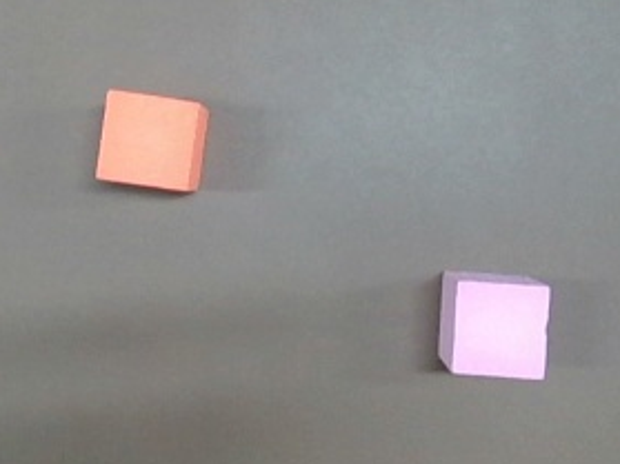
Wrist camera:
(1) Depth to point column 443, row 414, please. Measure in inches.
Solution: Point column 443, row 414 has a depth from the camera of 24.9in.
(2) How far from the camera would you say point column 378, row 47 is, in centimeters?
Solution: Point column 378, row 47 has a depth from the camera of 61.6cm.
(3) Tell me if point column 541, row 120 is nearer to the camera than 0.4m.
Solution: no
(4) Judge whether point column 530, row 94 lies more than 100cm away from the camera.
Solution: no
